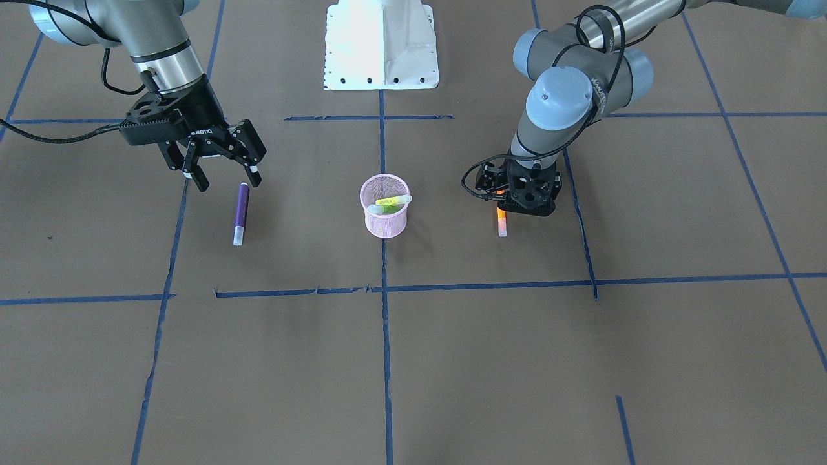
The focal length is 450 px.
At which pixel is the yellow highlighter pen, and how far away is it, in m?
(388, 201), 0.841 m
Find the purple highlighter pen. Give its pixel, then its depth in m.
(242, 205), 0.881 m
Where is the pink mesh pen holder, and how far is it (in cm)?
(376, 187), 85.7 cm
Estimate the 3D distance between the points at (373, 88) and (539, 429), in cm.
78.1
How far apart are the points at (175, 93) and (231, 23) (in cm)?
63.8
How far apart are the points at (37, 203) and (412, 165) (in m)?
0.75
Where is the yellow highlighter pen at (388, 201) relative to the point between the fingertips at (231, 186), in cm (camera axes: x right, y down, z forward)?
24.2, 1.2, 13.1
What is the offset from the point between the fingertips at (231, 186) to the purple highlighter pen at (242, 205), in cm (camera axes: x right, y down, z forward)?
-4.9, 1.8, 17.1
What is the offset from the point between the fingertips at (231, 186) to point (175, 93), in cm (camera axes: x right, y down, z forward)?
-1.4, -10.3, -14.1
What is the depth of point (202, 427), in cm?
72.7
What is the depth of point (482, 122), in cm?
100.8
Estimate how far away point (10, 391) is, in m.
0.73
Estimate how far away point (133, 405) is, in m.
0.73
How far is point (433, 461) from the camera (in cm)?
72.1
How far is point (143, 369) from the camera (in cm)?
75.8
